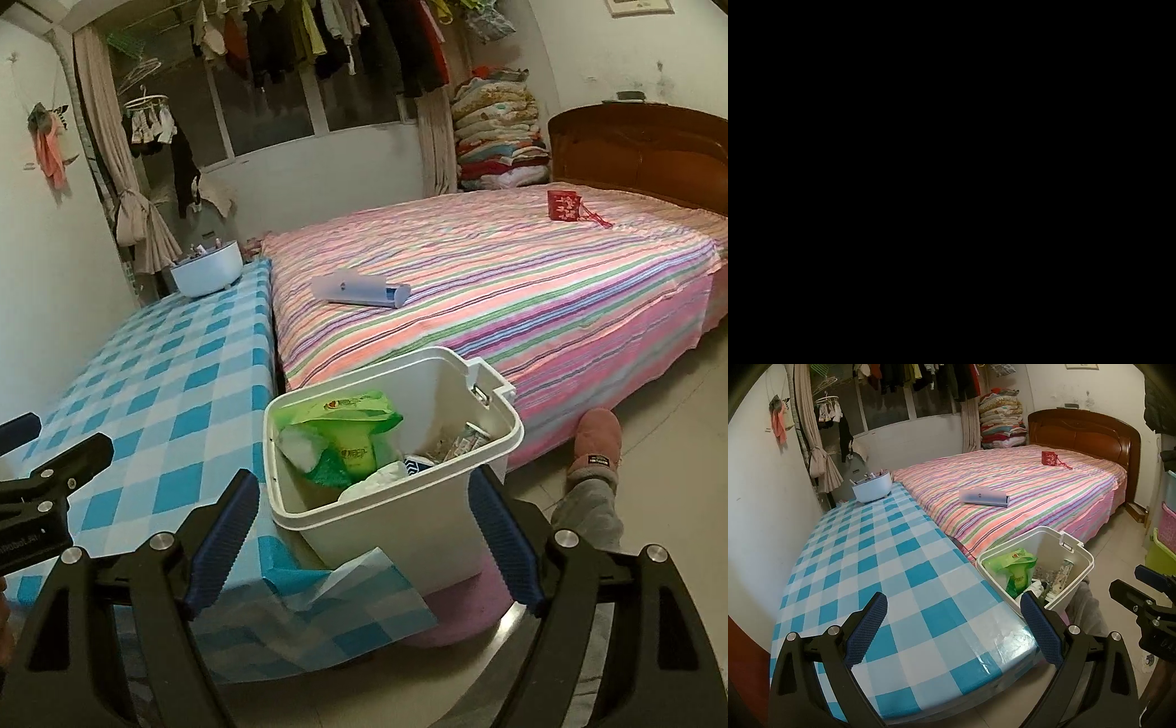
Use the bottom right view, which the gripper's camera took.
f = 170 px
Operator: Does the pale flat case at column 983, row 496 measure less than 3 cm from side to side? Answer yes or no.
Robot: no
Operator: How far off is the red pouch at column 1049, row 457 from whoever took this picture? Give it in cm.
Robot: The camera is 89.3 cm from the red pouch at column 1049, row 457.
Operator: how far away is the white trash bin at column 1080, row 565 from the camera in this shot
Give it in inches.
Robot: That's 12.0 in.
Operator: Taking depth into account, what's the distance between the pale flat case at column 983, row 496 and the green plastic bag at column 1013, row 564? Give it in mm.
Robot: Roughly 255 mm in a straight line.
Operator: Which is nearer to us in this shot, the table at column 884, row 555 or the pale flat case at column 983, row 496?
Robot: The table, it seems.
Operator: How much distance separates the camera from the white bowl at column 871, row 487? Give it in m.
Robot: Close to 0.742 m.
